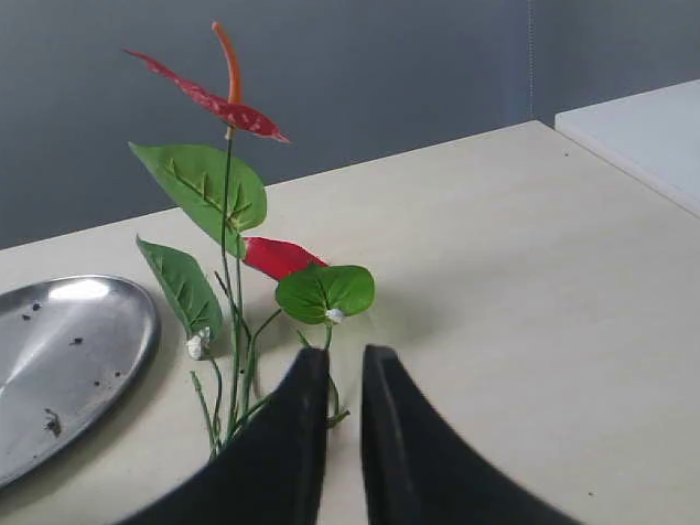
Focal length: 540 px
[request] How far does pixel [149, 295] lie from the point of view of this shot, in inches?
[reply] About 20.3 inches.
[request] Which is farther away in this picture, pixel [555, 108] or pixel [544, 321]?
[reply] The more distant is pixel [555, 108].
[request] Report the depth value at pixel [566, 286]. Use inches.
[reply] Maybe 17.4 inches.
